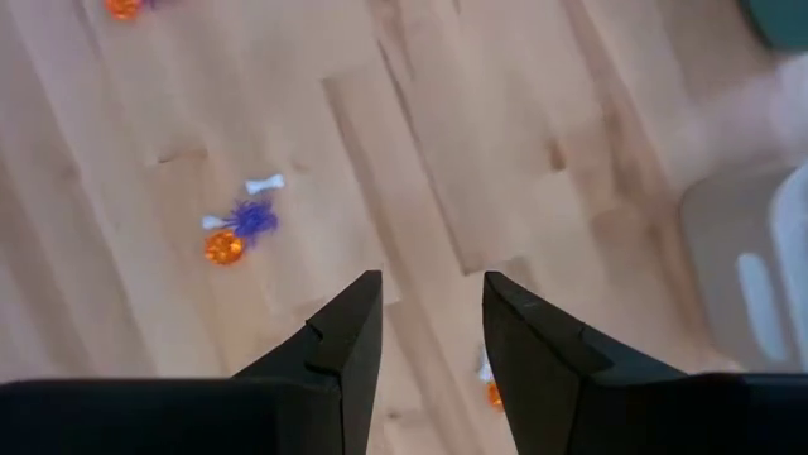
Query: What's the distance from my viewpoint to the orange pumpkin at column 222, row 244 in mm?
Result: 270
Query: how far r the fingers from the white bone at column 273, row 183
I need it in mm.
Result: 193
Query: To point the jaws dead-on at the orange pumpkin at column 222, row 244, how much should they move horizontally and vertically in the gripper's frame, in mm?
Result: left: 128, down: 52
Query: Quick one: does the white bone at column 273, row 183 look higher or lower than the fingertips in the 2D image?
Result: higher
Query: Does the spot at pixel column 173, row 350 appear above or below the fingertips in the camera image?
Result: below
